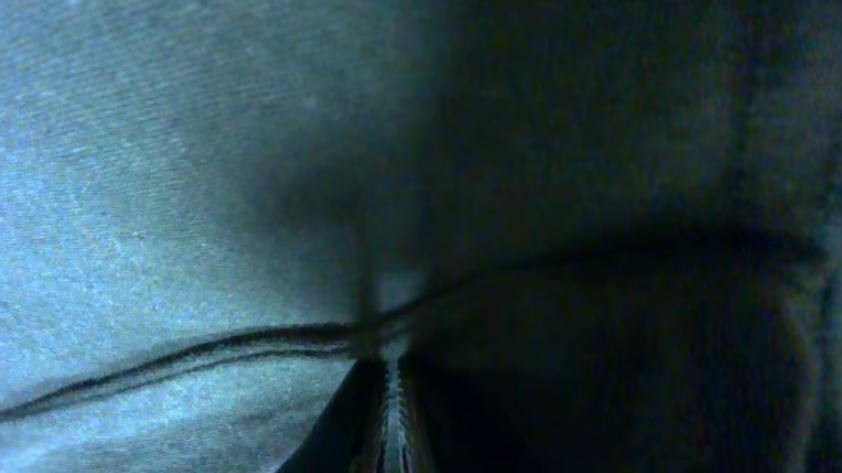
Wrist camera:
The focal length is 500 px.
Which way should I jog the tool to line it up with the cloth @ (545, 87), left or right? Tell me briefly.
Relative to the gripper, the cloth @ (545, 87) is on the right.
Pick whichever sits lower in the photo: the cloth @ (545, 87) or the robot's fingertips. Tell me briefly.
In the photo, the robot's fingertips appear lower than the cloth @ (545, 87).
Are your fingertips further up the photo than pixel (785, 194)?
No.
